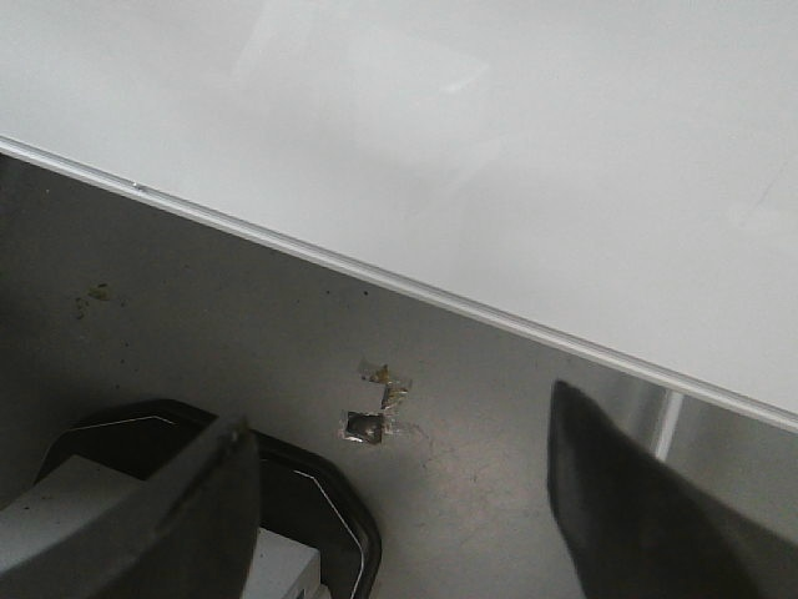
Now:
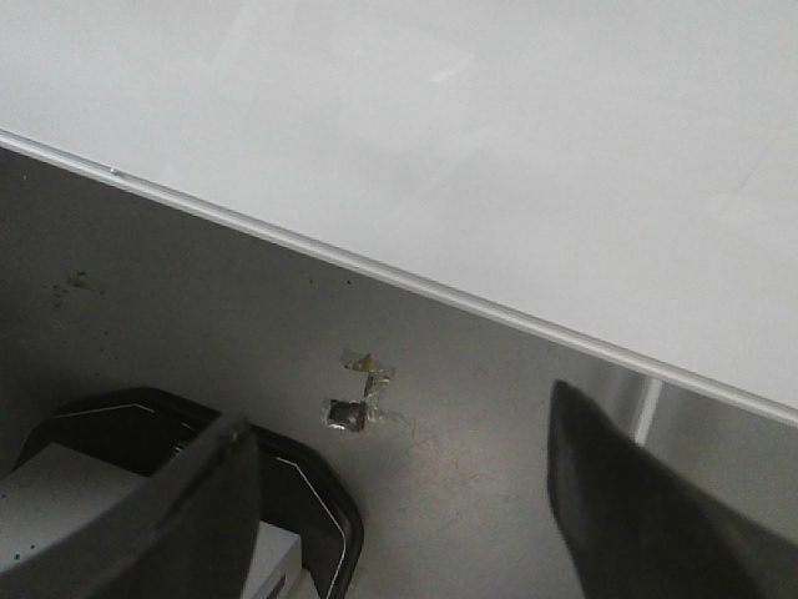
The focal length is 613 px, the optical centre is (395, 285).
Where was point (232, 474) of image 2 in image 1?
on the gripper
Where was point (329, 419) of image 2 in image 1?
[347, 432]
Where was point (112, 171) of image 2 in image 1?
[135, 185]
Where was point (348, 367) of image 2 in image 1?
[365, 379]
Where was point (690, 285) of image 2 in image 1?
[711, 295]
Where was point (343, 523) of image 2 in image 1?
[361, 538]
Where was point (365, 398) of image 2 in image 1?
[383, 410]
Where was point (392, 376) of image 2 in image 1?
[409, 388]
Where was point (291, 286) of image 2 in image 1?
[308, 298]
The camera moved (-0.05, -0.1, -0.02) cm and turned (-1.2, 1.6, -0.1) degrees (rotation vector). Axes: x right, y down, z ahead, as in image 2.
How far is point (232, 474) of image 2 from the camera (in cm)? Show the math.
Match in image 1: it moves with the camera, so can't triangulate
Estimated depth ≈ 9.9 cm
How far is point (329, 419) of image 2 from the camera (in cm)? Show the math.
Match in image 1: (347, 432)
Lens distortion: small
Corrected for the turn = (347, 432) rotated by (1.2, -1.6, 0.1) degrees = (330, 419)
Shift in x = 330 − 329 = 1 px, too small to triangulate
Estimated depth ≈ 106.0 cm
